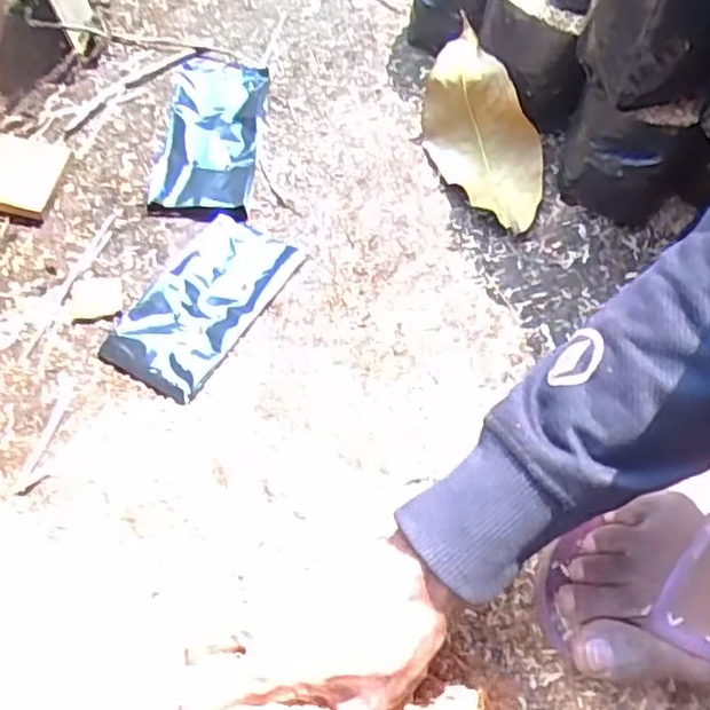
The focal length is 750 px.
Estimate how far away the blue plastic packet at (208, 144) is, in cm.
61.0
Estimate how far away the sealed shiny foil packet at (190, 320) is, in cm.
53.7
